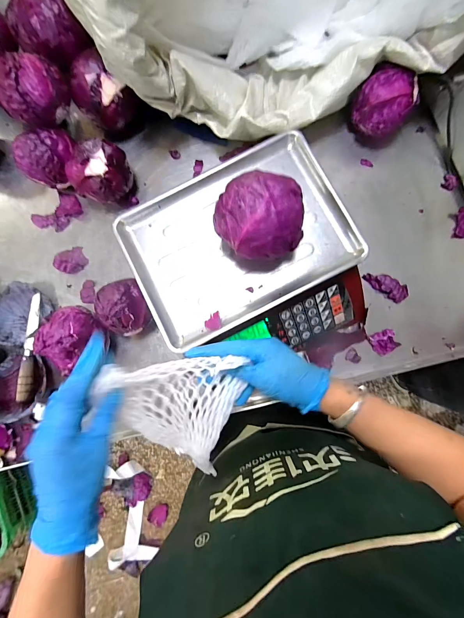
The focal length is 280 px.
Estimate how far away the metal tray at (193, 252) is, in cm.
44.7
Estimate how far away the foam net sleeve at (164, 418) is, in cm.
30.6
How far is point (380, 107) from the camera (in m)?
0.491
